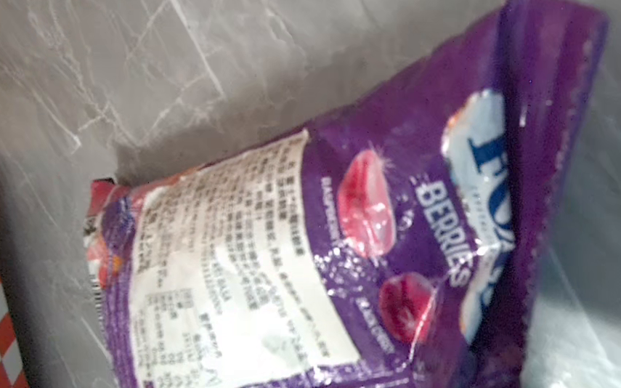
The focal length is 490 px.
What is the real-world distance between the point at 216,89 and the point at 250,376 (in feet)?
0.248

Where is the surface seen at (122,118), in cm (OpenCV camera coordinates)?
(-5.8, -2.4, 17.7)

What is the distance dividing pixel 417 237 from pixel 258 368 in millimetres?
47

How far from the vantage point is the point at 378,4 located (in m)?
0.115

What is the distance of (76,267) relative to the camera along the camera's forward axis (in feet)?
0.696

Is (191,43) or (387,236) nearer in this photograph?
(387,236)

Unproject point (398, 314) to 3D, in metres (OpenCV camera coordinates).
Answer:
(0.018, 0.022, 0.096)

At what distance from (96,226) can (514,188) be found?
11.5 cm

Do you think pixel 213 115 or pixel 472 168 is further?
pixel 213 115

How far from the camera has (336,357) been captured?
0.105 metres

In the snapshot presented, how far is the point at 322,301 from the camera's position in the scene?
0.103 m

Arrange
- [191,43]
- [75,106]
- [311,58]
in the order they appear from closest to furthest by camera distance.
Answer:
[311,58]
[191,43]
[75,106]

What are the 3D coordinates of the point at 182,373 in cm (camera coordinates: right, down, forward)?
(-2.7, 3.8, 12.5)

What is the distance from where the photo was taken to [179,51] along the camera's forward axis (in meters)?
0.156

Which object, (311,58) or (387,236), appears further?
(311,58)

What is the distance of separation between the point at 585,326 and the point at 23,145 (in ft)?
0.671

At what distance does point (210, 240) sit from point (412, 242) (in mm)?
49

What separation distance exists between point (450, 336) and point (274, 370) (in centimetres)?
4.2

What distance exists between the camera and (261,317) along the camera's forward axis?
4.38 inches

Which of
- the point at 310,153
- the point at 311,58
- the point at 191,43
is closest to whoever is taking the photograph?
the point at 310,153

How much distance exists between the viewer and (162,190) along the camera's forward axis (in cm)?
13.7

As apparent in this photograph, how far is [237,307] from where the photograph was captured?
0.374 ft

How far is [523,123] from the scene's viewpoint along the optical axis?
8.3cm
